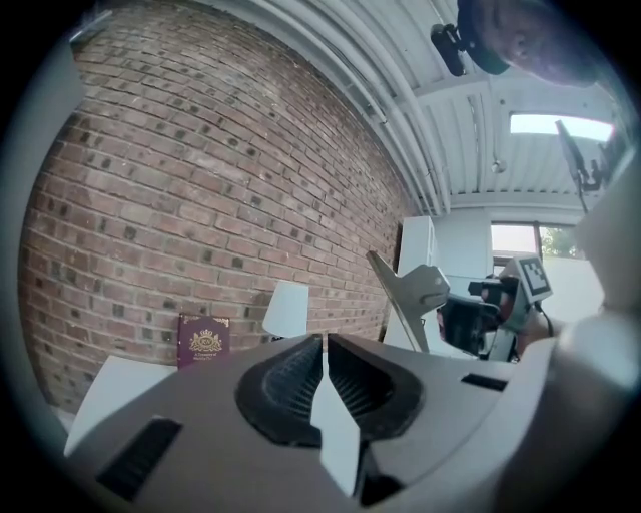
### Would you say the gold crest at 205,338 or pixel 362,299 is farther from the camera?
Pixel 362,299, I'd say.

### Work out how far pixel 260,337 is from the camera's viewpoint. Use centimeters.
Close to 55.2 centimeters.

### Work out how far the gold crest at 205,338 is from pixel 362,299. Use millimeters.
It comes to 934 millimeters.

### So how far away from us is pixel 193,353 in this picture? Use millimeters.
Around 314 millimeters.

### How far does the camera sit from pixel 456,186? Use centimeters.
Estimated at 173.7 centimeters.

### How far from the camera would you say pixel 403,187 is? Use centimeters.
Looks like 156.7 centimeters.

